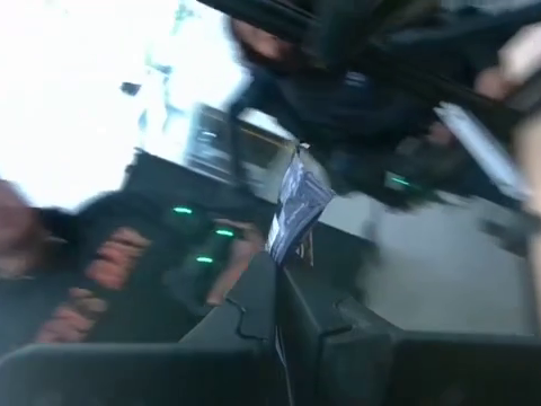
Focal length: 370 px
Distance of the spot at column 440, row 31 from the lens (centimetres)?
Close to 46.5 cm.
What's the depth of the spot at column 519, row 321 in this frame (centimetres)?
I'd estimate 42.7 cm.
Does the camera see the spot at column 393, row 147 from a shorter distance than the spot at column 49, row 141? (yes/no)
yes
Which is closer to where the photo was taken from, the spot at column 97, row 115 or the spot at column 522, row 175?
The spot at column 522, row 175 is in front.
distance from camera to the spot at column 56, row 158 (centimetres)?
306.2 cm from the camera.
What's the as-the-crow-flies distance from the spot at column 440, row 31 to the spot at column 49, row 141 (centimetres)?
330.1 cm or so.
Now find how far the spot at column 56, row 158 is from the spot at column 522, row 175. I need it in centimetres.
340.1 cm or so.
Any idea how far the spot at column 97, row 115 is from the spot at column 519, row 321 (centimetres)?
About 373.5 cm.
